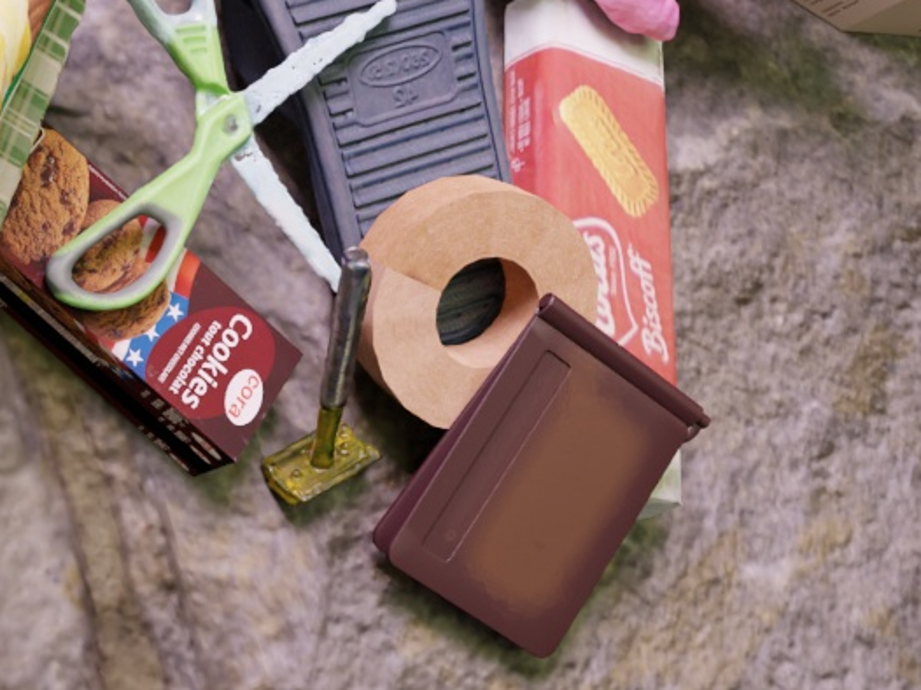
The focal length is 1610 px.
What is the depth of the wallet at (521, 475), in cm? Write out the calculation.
Edge pixels: (634, 357), (454, 604)
Actual size ~ 11.6 cm
Apparent size = sqrt((634 - 454)**2 + (604 - 357)**2) = 306 px
Depth = focal length * actual size / apparent size = 1610 * 11.6 / 306 = 61.0 cm
